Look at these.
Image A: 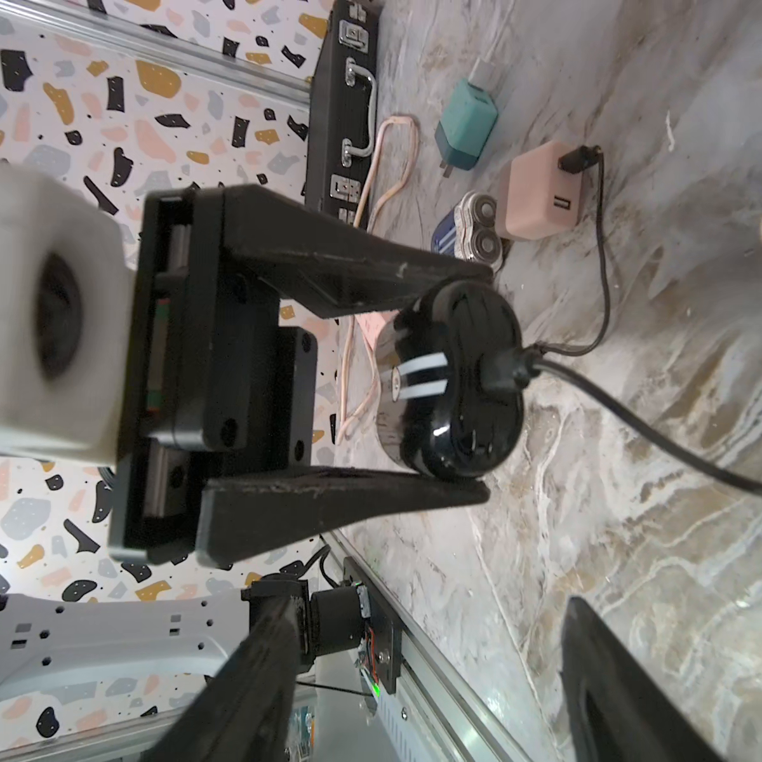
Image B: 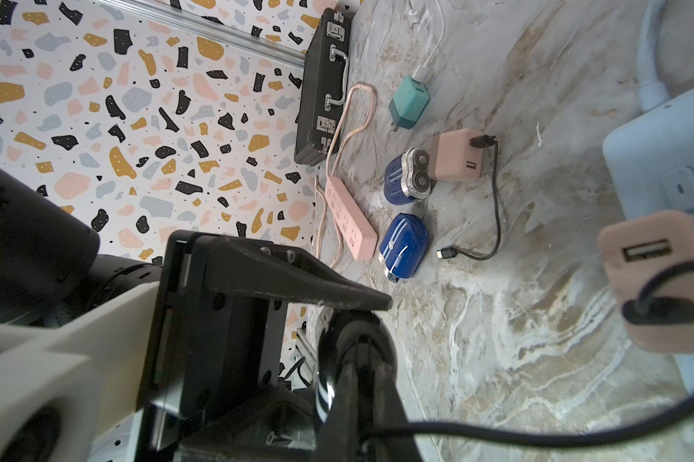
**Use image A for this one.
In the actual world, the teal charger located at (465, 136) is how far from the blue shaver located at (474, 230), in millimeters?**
approximately 83 mm

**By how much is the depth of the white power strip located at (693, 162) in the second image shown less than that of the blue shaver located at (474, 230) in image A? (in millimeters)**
168 mm

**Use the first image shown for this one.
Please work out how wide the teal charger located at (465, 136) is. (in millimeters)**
approximately 41 mm

